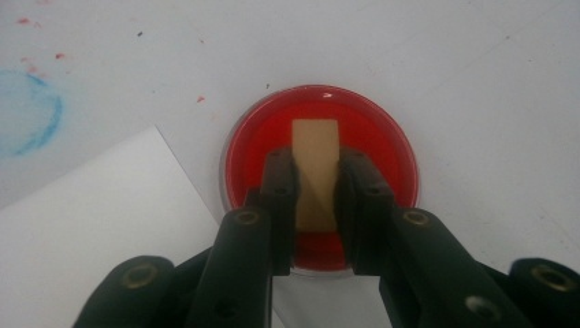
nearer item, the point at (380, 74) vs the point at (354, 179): point at (354, 179)
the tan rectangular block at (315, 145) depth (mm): 96
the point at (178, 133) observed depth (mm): 133
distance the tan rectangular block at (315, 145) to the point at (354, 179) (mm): 21
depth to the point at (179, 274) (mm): 63
